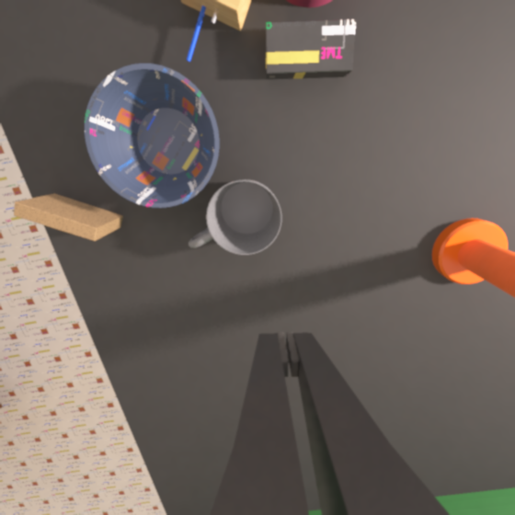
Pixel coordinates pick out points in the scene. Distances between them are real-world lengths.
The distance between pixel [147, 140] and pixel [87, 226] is 5.1 inches.
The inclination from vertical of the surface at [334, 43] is 90 degrees.
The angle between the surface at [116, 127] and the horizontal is 63 degrees.
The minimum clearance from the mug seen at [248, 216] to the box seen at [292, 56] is 4.5 inches.
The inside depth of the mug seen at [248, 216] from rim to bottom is 2.6 inches.
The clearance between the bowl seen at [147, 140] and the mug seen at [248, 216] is 0.5 inches.
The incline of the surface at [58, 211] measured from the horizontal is 89 degrees.
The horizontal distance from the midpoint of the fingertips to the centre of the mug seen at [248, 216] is 1.2 inches.
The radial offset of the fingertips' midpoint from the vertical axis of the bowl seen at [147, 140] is 5.7 inches.
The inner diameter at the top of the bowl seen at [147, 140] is 5.2 inches.
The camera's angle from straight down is 19 degrees.
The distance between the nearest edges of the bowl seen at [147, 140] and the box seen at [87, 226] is 1.9 inches.
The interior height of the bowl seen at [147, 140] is 2.4 inches.
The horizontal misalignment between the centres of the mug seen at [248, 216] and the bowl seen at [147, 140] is 5.0 inches.
